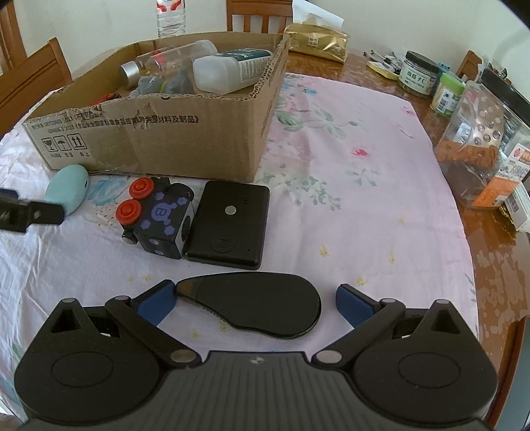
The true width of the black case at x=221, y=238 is 5.0 cm.
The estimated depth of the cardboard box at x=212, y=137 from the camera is 15.5 cm.
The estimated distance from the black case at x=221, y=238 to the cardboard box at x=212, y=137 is 6.8 cm.
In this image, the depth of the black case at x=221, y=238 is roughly 16.0 cm.
